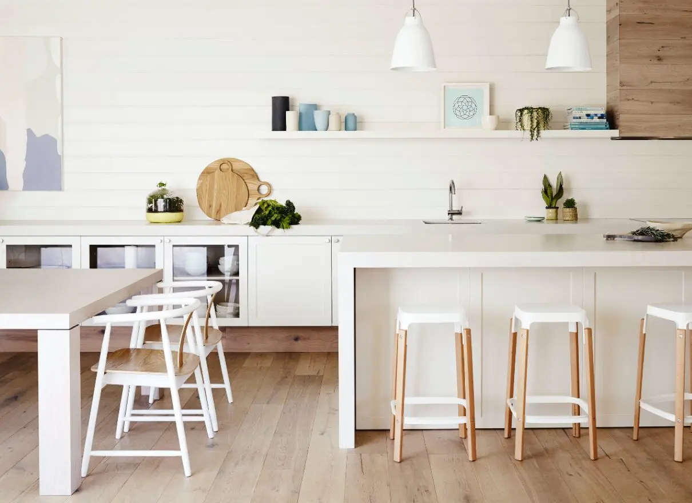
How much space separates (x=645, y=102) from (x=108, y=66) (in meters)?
3.82

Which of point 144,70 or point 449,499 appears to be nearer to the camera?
point 449,499

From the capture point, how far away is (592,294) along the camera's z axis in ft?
11.6

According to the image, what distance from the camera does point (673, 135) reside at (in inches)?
204

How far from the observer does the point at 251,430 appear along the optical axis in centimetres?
352

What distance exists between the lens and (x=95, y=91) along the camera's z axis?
5.42 meters

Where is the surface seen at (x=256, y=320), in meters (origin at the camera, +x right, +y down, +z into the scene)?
(-0.61, 0.47, 5.07)

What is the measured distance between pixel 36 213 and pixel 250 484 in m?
3.46

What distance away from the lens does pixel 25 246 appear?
502 centimetres

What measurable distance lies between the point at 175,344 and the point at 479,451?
58.0 inches

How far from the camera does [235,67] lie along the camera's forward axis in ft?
17.7

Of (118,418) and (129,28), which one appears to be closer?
(118,418)

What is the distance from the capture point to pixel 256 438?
11.2 feet

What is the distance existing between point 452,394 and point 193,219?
2.72 metres

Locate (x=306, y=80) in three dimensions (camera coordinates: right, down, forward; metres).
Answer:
(-0.29, -1.24, 5.40)

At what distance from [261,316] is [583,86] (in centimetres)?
286

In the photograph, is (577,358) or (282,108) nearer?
(577,358)

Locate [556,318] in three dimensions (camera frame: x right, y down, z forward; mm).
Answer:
(875, 277, 3086)

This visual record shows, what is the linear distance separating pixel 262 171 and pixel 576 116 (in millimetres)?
2282

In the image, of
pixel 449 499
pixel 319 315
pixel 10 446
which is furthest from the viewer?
pixel 319 315

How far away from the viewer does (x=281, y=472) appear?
2998 millimetres

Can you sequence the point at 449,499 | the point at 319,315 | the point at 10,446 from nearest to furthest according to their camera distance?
1. the point at 449,499
2. the point at 10,446
3. the point at 319,315

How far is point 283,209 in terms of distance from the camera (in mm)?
5035
